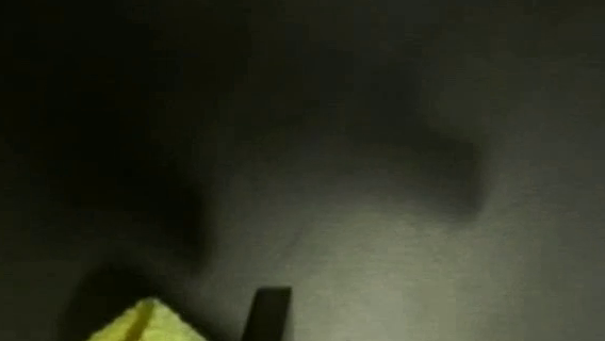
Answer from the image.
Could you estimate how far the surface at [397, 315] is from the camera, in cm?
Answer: 20.3 cm
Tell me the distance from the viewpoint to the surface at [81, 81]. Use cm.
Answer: 16.9 cm
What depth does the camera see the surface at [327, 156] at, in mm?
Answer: 188 mm
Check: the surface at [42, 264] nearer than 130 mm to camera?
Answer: no
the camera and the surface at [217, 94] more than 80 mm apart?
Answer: yes
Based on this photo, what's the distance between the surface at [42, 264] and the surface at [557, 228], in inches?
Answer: 5.2 in
